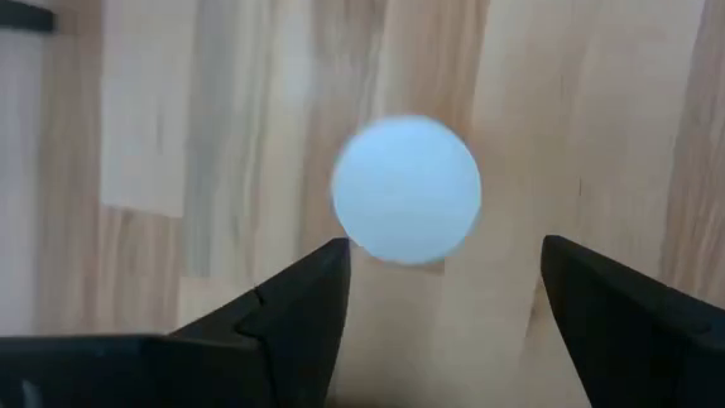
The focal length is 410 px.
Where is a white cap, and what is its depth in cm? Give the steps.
Position in the image: (404, 190)
Endpoints: (406, 115), (406, 263)
Apparent span = 263 - 115 = 148 px
Physical span ≈ 4.6 cm
Distance from the camera = focal length · physical span / apparent span = 410 · 4.6 / 148 = 12.7 cm
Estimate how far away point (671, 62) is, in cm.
17.6
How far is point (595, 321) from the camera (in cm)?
8.1
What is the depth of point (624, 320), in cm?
7.2
